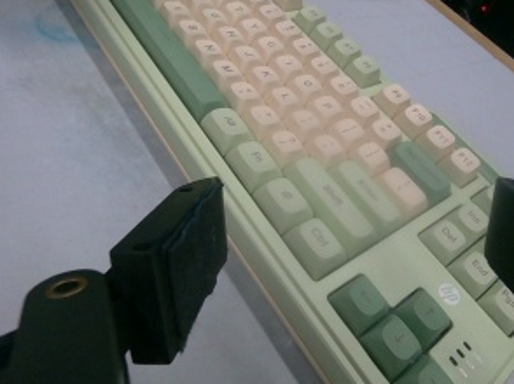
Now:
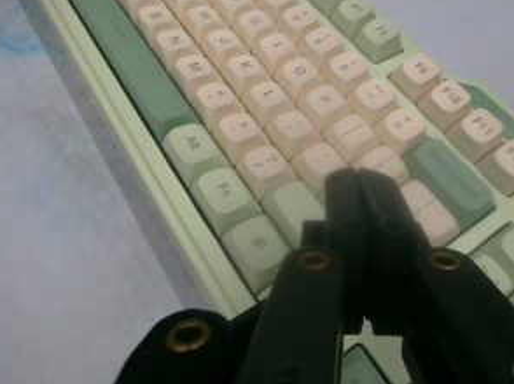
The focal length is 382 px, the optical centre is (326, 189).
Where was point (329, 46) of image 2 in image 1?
[329, 69]
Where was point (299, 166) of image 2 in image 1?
[311, 148]
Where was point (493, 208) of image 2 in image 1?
[450, 194]
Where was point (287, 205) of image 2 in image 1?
[307, 172]
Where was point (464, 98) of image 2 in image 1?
[427, 117]
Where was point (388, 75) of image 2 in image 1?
[371, 97]
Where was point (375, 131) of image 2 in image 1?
[365, 131]
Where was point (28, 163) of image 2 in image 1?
[71, 128]
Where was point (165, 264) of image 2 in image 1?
hidden
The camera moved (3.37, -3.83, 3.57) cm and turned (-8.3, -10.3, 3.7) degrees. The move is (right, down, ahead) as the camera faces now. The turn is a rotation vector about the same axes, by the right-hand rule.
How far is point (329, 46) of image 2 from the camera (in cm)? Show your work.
In image 1: (329, 69)
Lens distortion: small
Corrected for the turn = (329, 69) rotated by (8.3, 10.3, -3.7) degrees = (391, 0)
Disparity in x = 391 − 329 = 62 px
Pixels from centre = 391 − 326 = 65 px
Depth = (focal length × move right − pixels from centre × move ahead) ÷ disparity = (382 × 3.37 − 65 × 3.57) ÷ 62 = (1287.34 − 232.05) ÷ 62 = 1055.29 ÷ 62 = 17.0 cm
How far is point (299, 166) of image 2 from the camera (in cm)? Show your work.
In image 1: (311, 148)
Lens distortion: small
Corrected for the turn = (311, 148) rotated by (8.3, 10.3, -3.7) degrees = (376, 89)
Disparity in x = 376 − 299 = 77 px
Pixels from centre = 376 − 326 = 50 px
Depth = (focal length × move right − pixels from centre × move ahead) ÷ disparity = (382 × 3.37 − 50 × 3.57) ÷ 77 = (1287.34 − 178.5) ÷ 77 = 1108.84 ÷ 77 = 14.4 cm
